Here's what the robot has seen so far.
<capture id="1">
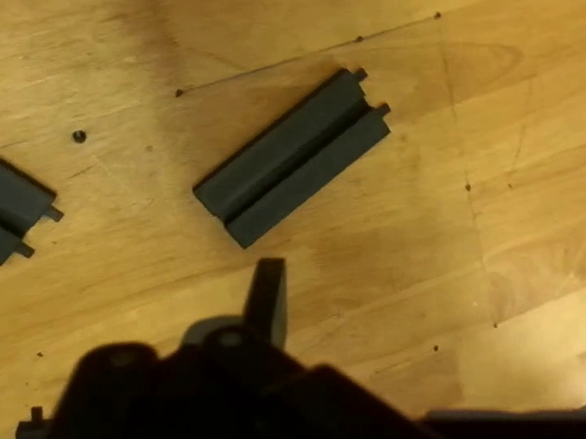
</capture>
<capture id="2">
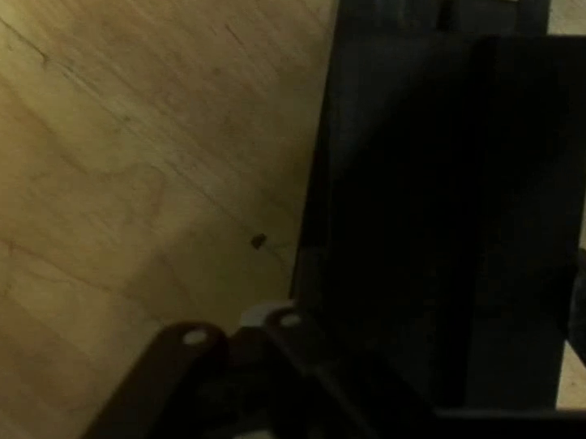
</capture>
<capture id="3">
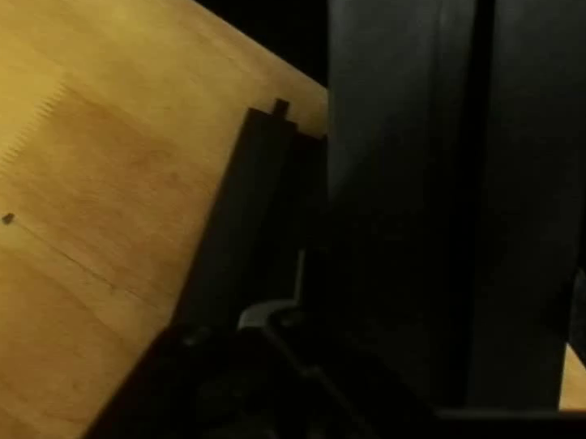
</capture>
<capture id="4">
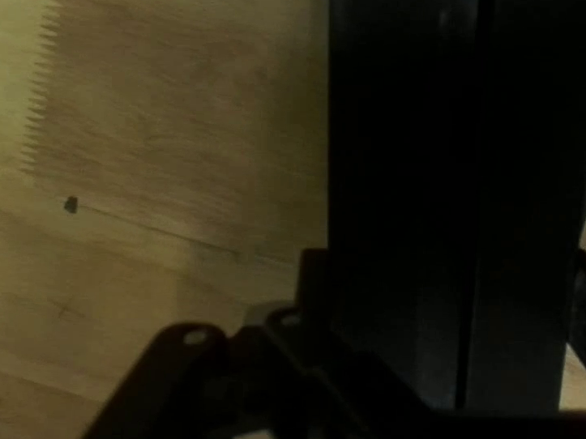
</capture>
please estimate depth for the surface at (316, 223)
About 207 millimetres.
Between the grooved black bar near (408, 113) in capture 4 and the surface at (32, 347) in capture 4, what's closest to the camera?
The grooved black bar near (408, 113) in capture 4.
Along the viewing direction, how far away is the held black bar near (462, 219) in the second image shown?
About 143 millimetres.
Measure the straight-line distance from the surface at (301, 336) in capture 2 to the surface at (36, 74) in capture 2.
About 152 millimetres.
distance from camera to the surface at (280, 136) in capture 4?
About 201 millimetres.
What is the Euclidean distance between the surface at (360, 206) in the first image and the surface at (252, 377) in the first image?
About 407 millimetres.
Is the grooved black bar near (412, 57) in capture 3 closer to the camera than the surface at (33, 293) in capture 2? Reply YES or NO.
YES.
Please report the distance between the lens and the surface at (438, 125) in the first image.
About 494 millimetres.
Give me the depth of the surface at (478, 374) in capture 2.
About 147 millimetres.
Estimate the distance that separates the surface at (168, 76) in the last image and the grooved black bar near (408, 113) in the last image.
About 101 millimetres.
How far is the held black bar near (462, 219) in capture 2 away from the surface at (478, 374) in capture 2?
About 39 millimetres.
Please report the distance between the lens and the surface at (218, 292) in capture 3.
About 304 millimetres.
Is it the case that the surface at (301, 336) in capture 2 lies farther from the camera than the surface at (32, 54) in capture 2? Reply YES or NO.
NO.
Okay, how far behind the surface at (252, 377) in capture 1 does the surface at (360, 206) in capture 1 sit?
About 400 millimetres.
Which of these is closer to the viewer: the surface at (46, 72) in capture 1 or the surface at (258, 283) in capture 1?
The surface at (258, 283) in capture 1.
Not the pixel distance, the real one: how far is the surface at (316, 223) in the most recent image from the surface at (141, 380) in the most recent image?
About 112 millimetres.
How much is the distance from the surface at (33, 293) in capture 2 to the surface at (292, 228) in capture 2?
About 96 millimetres.
